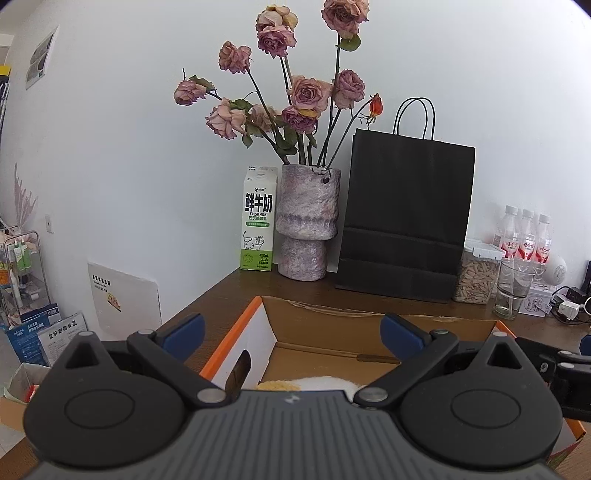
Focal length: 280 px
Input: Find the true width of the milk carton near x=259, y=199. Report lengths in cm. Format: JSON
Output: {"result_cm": 7.3}
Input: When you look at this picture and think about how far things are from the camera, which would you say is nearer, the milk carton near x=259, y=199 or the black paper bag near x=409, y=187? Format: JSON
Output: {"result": "black paper bag"}
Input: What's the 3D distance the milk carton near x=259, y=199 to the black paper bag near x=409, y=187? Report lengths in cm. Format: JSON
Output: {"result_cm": 32.1}
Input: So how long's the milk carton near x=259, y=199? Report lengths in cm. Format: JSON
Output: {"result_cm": 23.8}
